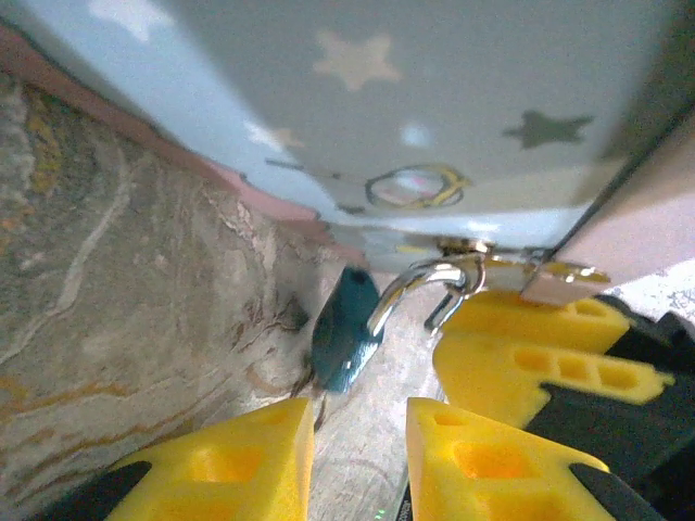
what depth is the padlock near <345, 331> at 4.2 inches
At what distance from the camera does the spot at <158, 338> appear? 2.7 inches
Between the padlock near <345, 331> and the spot at <158, 338>, how far is it? 1.9 inches
Camera-to-spot at <597, 244> range? 3.2 inches
I need to know which is nearer the camera, the spot at <467, 376> or the spot at <359, 488>. the spot at <467, 376>
